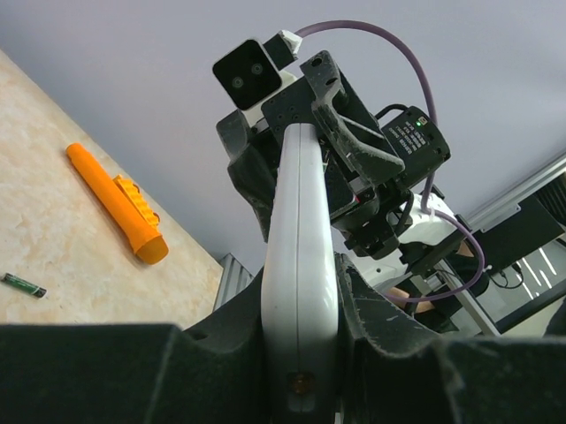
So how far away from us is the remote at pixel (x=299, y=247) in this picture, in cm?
9.3
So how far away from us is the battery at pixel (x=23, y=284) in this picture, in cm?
42.8
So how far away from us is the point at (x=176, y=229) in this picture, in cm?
78.9
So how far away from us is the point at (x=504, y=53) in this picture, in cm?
73.8
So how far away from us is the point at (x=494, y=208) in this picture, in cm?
86.3
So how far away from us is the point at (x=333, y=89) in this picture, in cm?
21.7
